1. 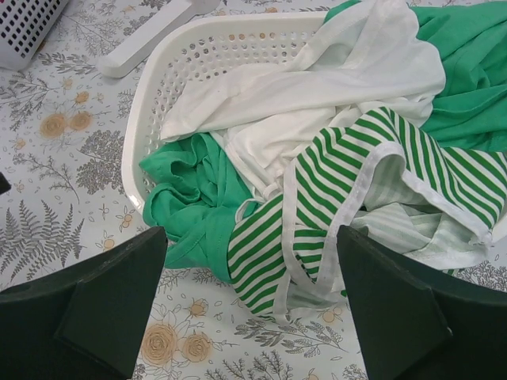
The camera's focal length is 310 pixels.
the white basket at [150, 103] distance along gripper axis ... 20.1 centimetres
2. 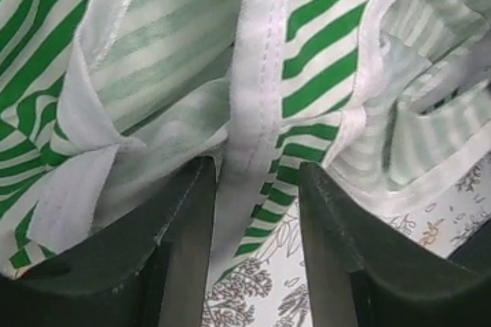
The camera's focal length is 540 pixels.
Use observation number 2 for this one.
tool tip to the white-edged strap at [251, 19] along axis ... 0.7 centimetres
